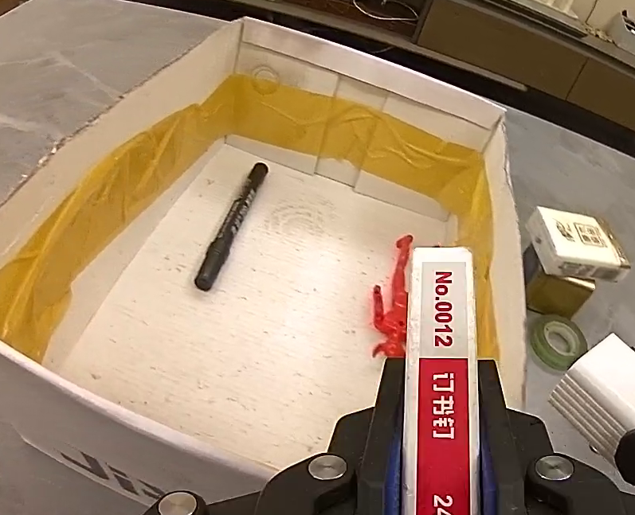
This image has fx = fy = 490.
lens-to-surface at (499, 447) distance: 8.0 cm.
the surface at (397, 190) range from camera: 41.0 cm.
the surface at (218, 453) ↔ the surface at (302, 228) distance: 25.6 cm.
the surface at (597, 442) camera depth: 12.0 cm.
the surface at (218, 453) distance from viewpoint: 13.5 cm.
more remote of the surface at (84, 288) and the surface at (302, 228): The surface at (302, 228).
